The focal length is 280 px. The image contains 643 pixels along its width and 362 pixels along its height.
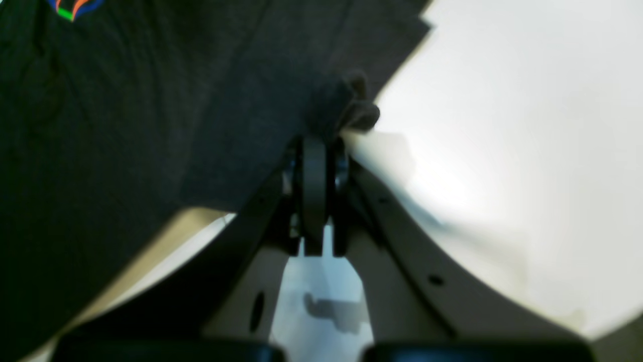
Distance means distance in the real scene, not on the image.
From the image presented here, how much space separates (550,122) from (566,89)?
19mm

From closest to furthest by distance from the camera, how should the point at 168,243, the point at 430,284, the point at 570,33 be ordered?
1. the point at 430,284
2. the point at 570,33
3. the point at 168,243

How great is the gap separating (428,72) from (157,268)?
0.756 ft

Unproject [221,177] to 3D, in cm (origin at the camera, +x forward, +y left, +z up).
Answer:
(19.3, 7.0, 0.3)

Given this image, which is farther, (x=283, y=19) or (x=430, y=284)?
(x=283, y=19)

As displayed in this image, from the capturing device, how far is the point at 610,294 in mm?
154

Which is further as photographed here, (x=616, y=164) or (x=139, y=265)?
(x=139, y=265)

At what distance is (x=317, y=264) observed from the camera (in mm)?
194

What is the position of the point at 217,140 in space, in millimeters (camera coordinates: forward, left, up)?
(193, 74, 29)

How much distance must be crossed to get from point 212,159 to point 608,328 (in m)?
0.265

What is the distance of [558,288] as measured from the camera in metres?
0.161

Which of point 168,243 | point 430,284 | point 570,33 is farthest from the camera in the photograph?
point 168,243

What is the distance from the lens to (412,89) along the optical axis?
17.3 cm

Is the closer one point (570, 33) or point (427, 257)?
point (427, 257)

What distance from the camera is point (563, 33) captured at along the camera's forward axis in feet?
0.491

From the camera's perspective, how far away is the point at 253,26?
0.187m

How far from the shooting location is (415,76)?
17.1cm

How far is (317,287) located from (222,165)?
4.27 inches

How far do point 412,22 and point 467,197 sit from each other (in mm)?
114

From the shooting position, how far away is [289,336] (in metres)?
0.203

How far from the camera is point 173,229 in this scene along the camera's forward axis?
20.0cm

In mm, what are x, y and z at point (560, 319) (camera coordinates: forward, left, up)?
(159, -140, -81)

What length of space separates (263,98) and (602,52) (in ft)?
0.641
